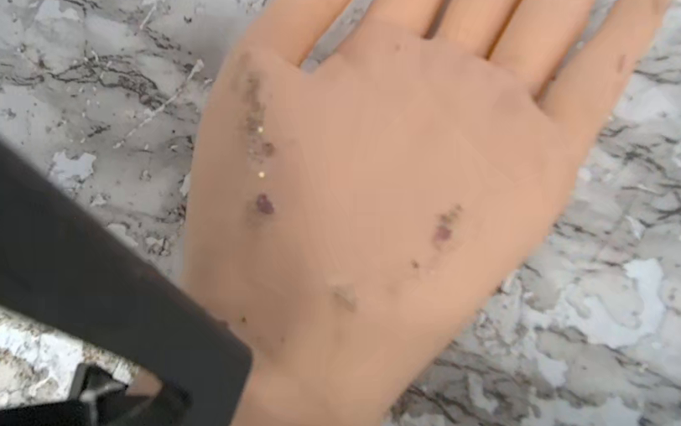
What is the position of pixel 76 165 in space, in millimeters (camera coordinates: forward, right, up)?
(170, -86, 15)

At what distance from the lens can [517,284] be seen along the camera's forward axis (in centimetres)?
16.8

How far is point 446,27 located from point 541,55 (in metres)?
0.026

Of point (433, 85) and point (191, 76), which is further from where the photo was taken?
point (191, 76)

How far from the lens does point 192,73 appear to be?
18.2 centimetres

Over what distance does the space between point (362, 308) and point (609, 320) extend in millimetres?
75

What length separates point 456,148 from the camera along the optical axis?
13.9 centimetres

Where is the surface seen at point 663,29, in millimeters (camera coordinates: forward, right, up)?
(194, 90, 50)

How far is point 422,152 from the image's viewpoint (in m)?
0.138

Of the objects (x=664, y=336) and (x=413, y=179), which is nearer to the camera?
(x=413, y=179)

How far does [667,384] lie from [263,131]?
0.114m

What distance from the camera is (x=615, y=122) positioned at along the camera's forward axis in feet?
0.603

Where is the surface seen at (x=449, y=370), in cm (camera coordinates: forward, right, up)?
(16.0, 2.6, -3.8)

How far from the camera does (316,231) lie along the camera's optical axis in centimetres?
12.7

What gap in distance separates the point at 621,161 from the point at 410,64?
0.231 feet

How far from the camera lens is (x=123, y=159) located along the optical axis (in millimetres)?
171

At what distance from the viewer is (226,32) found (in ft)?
0.614

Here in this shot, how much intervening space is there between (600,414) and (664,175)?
63 millimetres

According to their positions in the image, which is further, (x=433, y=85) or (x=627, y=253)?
(x=627, y=253)

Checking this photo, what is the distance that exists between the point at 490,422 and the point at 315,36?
105 mm

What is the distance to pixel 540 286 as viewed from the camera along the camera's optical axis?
168 mm
